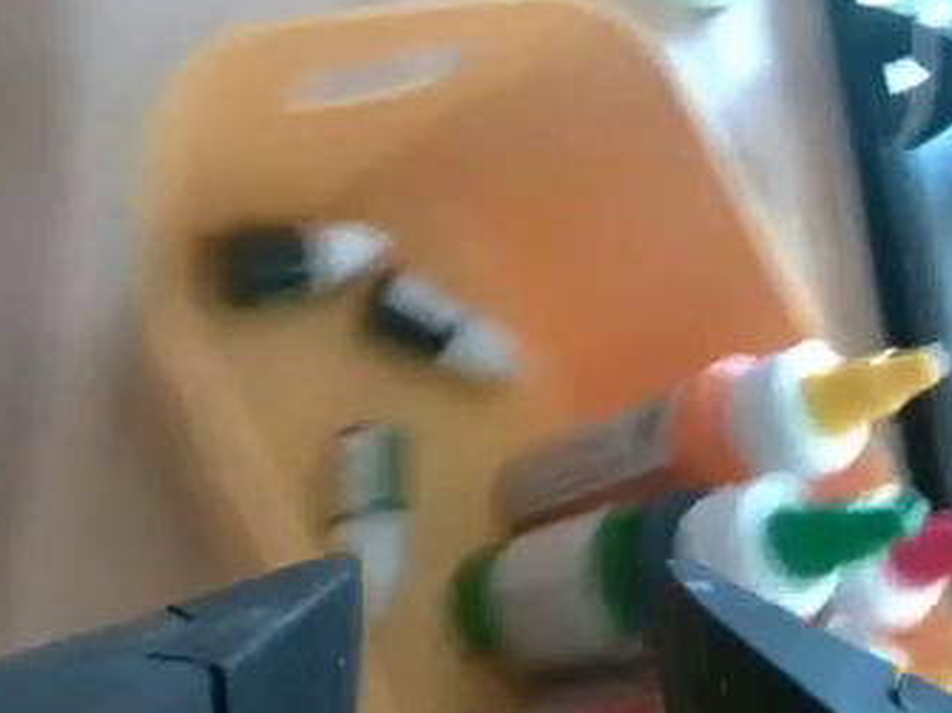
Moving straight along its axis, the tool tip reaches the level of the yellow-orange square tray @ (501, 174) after seventeen centimetres.
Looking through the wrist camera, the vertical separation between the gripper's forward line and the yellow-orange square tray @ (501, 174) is three centimetres up.
